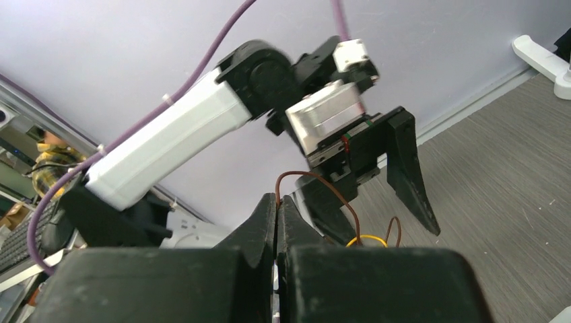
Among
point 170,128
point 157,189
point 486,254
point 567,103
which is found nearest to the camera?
point 170,128

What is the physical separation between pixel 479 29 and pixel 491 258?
0.468 metres

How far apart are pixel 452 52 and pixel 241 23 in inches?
17.81

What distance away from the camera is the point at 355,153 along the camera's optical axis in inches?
10.30

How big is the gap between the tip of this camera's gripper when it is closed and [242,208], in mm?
673

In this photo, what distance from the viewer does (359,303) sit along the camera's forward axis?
30mm

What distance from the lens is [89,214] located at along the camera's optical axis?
0.294 meters

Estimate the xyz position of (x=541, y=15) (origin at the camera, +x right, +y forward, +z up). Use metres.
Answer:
(0.539, 0.600, 0.310)

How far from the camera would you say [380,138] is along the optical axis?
0.865ft

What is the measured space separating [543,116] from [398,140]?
0.449 m

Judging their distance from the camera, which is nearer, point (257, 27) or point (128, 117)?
point (257, 27)

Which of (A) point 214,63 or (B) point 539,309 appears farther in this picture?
(A) point 214,63

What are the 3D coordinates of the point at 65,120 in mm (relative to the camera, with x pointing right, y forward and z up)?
(-447, 595, 93)

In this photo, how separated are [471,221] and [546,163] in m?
0.148

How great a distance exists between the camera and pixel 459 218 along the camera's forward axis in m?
0.487

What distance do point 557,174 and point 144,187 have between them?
581 millimetres

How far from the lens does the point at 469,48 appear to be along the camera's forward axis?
62.2 cm

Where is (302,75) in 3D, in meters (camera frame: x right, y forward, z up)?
(0.022, 0.308, 0.095)

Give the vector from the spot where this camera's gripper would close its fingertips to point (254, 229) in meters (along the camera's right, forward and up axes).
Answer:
(-0.006, -0.055, -0.003)

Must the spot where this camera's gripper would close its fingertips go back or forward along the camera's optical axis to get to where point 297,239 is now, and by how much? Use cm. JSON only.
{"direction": "back", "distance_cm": 6.3}

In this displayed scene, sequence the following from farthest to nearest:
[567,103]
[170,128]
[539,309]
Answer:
[567,103]
[539,309]
[170,128]

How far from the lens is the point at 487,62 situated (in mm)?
646

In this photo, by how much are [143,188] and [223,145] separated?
1.257 feet

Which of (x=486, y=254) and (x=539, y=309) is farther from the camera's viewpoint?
(x=486, y=254)

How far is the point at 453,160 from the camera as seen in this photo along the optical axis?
56.3 centimetres

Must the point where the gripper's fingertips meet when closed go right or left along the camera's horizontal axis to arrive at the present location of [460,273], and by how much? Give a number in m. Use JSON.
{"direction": "right", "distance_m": 0.023}

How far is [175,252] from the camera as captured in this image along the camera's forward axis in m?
0.034
